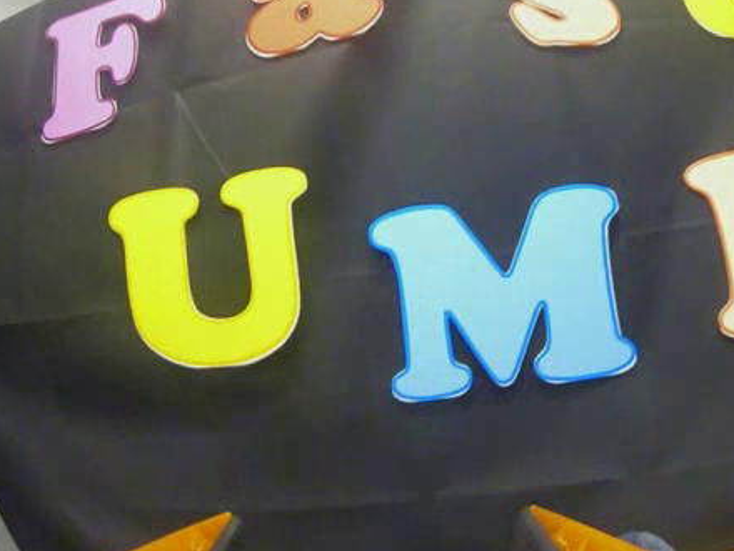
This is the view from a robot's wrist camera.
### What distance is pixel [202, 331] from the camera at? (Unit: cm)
Roughly 81.9cm from the viewpoint.

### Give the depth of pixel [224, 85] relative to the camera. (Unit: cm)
Roughly 86.8cm.

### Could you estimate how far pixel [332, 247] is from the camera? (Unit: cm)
Roughly 80.0cm from the viewpoint.

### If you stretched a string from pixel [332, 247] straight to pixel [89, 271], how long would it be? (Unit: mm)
It comes to 444mm.

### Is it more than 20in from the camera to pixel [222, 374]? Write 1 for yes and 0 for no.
1

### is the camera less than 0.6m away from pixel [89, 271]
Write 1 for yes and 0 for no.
0

